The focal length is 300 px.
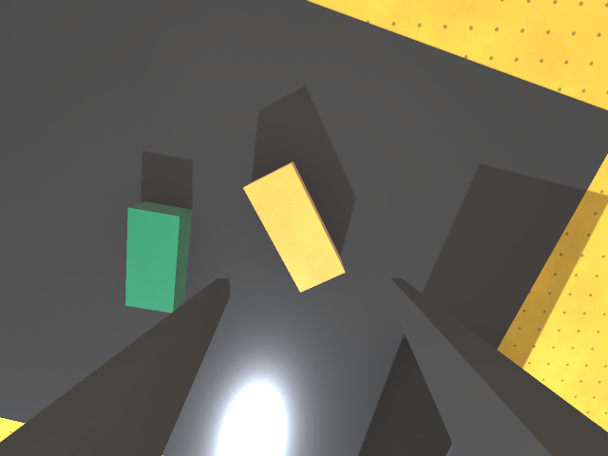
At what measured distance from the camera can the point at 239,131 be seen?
0.648 feet

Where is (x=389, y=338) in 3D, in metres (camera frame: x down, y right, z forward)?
(0.089, 0.069, 0.239)

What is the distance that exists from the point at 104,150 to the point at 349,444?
311 mm

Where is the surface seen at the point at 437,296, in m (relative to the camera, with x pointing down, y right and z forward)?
(0.053, 0.103, 0.229)

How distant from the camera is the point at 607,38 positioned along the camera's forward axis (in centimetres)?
18.3

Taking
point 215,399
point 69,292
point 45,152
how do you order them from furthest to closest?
1. point 215,399
2. point 69,292
3. point 45,152

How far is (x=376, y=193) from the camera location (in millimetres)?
208

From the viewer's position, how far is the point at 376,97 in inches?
7.54

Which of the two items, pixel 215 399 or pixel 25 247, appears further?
pixel 215 399

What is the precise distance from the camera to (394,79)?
18.9 cm

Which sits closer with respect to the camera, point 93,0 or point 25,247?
point 93,0

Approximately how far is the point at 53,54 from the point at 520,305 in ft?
1.212

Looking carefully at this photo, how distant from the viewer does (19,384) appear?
25.1cm

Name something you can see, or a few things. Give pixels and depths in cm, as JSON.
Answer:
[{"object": "block", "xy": [294, 226], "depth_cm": 18.5}]

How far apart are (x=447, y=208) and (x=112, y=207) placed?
239 millimetres

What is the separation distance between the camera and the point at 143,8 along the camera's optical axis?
0.587 feet

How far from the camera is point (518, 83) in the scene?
0.621ft

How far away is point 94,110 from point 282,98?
0.406 feet
